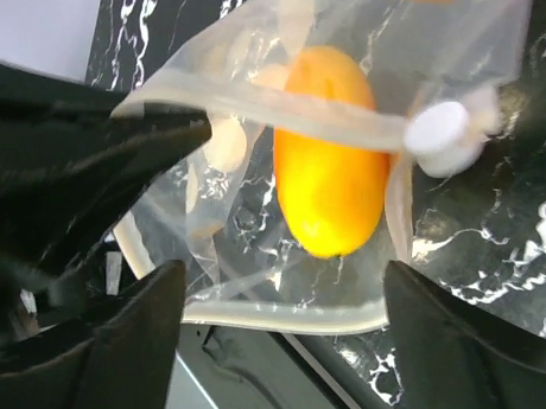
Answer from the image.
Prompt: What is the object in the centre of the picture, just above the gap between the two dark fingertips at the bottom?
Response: A yellow-orange, oval fruit-like object

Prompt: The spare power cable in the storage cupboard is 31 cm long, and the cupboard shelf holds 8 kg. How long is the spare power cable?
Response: The spare power cable is 31 cm long.

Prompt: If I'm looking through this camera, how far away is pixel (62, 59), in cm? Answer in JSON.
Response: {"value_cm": 62.8}

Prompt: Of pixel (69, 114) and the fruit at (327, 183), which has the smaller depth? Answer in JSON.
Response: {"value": "pixel (69, 114)"}

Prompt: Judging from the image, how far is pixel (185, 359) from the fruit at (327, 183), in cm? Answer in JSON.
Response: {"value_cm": 35.8}

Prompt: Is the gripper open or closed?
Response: Open

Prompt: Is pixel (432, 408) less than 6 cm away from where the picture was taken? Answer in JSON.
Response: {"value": false}

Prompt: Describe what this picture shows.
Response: A yellow-orange oval object sits with a translucent plastic item on a black, white-veined marble-look surface, with dark gripper parts in the foreground.

